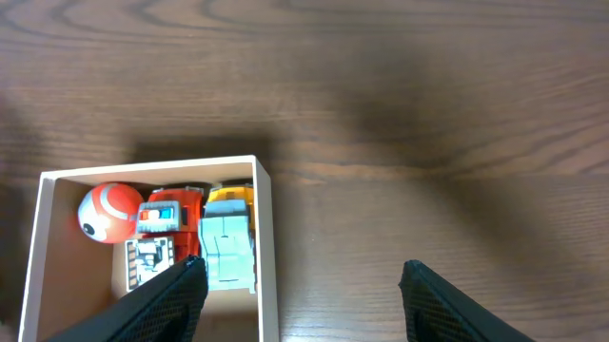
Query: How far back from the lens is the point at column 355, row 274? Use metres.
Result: roughly 0.328 m
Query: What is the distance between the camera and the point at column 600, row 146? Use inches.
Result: roughly 13.6 in
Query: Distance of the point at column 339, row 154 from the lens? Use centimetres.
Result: roughly 35.8 cm
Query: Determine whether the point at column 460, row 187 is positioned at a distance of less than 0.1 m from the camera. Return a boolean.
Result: false
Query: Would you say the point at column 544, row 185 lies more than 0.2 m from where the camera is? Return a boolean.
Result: true
